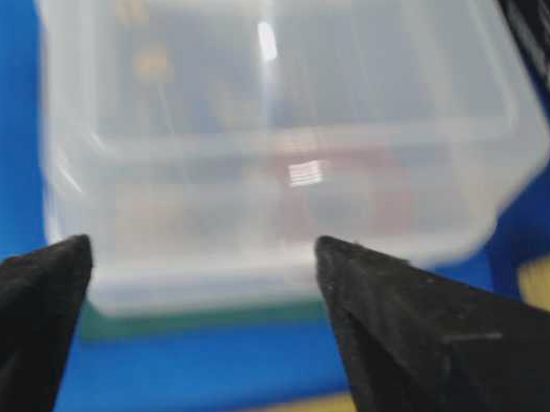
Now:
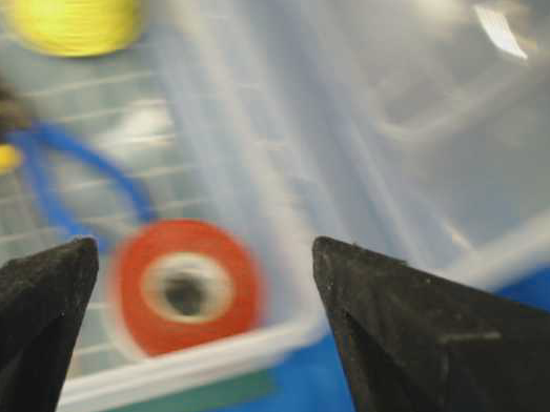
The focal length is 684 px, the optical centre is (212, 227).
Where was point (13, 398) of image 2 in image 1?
on the gripper
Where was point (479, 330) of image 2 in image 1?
on the gripper
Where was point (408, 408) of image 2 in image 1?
on the gripper
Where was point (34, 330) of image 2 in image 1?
on the gripper
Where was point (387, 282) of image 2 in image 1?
on the gripper
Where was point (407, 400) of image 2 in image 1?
on the gripper
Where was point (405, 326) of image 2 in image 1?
on the gripper
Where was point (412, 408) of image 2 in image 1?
on the gripper
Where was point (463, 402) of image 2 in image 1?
on the gripper
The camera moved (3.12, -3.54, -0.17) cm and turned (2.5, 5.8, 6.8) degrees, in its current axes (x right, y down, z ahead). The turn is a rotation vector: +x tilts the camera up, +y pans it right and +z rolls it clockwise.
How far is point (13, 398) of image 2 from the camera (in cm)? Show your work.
Match in image 1: it moves with the camera, so can't triangulate
Depth by eye ~ 12.2 cm
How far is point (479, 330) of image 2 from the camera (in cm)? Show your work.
Match in image 1: it moves with the camera, so can't triangulate
Depth by eye ~ 9.1 cm
